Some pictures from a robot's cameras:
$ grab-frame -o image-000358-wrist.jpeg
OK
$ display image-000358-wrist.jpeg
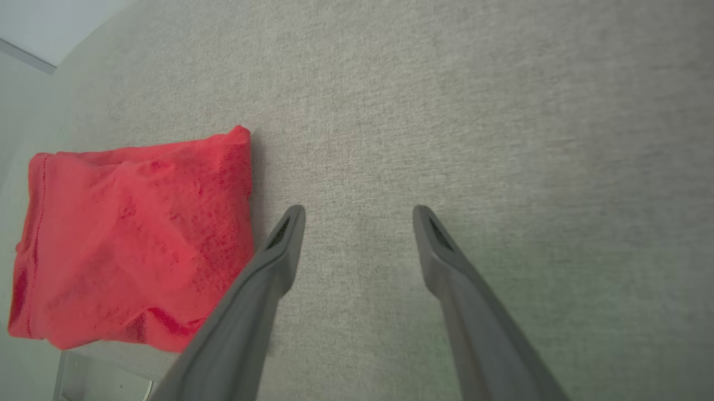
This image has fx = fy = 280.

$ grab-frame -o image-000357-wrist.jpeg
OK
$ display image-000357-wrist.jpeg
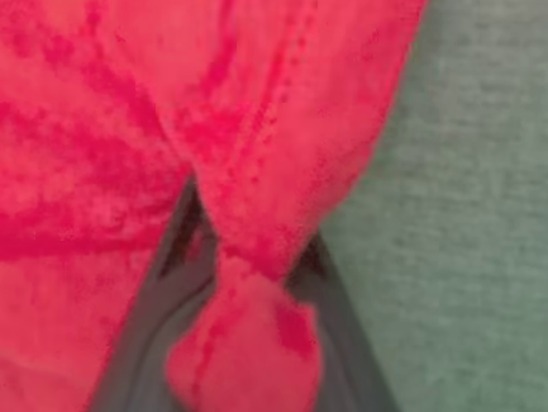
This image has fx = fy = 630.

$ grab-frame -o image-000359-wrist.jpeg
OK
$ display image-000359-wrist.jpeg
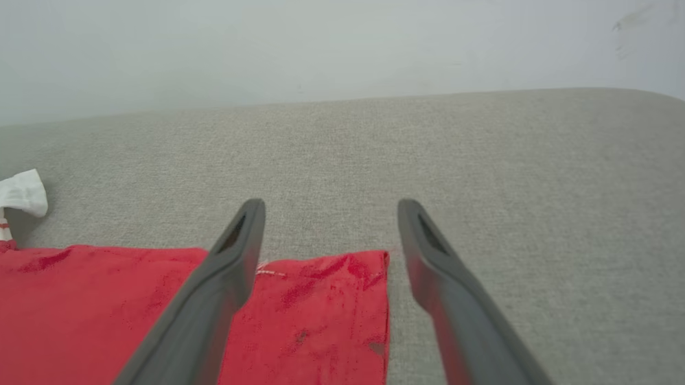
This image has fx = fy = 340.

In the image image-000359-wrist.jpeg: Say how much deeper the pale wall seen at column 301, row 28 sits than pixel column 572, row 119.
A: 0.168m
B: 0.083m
A
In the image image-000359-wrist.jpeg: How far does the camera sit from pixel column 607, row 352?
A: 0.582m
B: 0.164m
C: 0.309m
B
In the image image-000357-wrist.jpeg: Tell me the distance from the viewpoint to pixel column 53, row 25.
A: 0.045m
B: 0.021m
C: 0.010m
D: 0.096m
D
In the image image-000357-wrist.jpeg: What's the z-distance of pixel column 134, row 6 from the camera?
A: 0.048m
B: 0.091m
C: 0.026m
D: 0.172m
B
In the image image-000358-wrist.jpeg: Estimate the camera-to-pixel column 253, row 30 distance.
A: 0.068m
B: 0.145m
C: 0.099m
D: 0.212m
D
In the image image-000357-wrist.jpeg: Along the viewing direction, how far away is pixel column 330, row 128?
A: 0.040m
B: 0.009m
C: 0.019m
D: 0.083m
D
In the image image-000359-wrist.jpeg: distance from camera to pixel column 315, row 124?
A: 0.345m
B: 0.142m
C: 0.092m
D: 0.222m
A
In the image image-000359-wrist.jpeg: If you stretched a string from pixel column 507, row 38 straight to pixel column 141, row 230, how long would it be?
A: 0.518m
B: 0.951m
A
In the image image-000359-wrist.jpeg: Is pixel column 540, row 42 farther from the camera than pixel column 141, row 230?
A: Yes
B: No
A
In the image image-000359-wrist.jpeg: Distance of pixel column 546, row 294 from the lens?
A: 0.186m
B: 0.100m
A
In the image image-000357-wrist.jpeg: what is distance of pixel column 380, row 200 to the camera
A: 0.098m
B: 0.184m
A
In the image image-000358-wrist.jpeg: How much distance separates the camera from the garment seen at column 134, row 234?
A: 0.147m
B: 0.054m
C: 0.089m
A
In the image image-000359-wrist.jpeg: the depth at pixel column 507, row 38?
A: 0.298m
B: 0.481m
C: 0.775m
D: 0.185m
B
